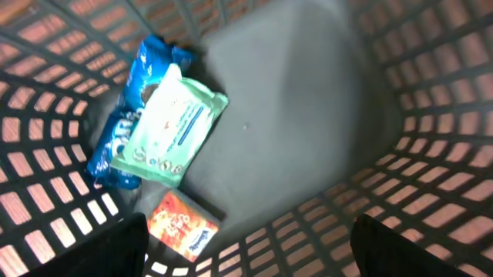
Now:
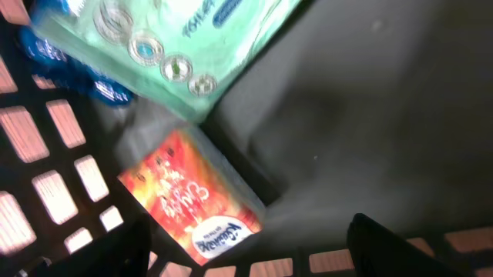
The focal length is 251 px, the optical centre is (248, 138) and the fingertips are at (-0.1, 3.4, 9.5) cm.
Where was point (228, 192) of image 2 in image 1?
[199, 215]
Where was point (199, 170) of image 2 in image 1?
[183, 208]
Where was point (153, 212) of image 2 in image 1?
[163, 238]
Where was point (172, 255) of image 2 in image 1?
[175, 263]
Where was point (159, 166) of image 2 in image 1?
[163, 211]
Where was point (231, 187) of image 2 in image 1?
[200, 213]
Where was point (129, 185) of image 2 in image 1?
[148, 226]
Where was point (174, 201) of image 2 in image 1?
[173, 227]
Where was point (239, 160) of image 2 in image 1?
[200, 200]
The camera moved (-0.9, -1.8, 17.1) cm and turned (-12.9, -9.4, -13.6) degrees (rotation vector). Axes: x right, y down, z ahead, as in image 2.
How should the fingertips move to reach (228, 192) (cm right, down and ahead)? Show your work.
In image 1: (199, 215)
Lens distortion: small
With the camera's turn undone = (199, 215) rotated by (12.9, 9.4, 13.6) degrees = (232, 148)
Parallax in y = 148 - 192 = -44 px
Pixels from centre = 148 - 138 = 10 px
Depth = (focal length * move down - pixels from centre * move ahead) / parallax = (251 * (-1.8) - 10 * 17.1) / (-44) = (-451.8 - 171) / (-44) = -622.8 / (-44) = 14.2 cm
Right of the camera = (x - centre x) * depth / focal length = (228 - 248) * 14.2 / 251 = -1.1 cm
Down from the camera = (y - centre y) * depth / focal length = (192 - 138) * 14.2 / 251 = 3.1 cm
From the fingertips = (right, down, depth) - fingertips = (-1.1, 3.1, 14.2) - (-0.1, 3.4, 9.5) = (-1.0, -0.3, 4.7) cm
Would closing now pinch that exact spot? no
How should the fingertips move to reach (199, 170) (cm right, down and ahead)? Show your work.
In image 1: (183, 208)
Lens distortion: small
With the camera's turn undone = (183, 208) rotated by (12.9, 9.4, 13.6) degrees = (219, 138)
Parallax in y = 138 - 170 = -32 px
Pixels from centre = 138 - 138 = 0 px
Depth = (focal length * move down - pixels from centre * move ahead) / parallax = (251 * (-1.8) - 0 * 17.1) / (-32) = (-451.8 - 0) / (-32) = -451.8 / (-32) = 14.1 cm
Right of the camera = (x - centre x) * depth / focal length = (199 - 248) * 14.1 / 251 = -2.8 cm
Down from the camera = (y - centre y) * depth / focal length = (170 - 138) * 14.1 / 251 = 1.8 cm
From the fingertips = (right, down, depth) - fingertips = (-2.8, 1.8, 14.1) - (-0.1, 3.4, 9.5) = (-2.7, -1.6, 4.6) cm
Would closing now pinch that exact spot? no
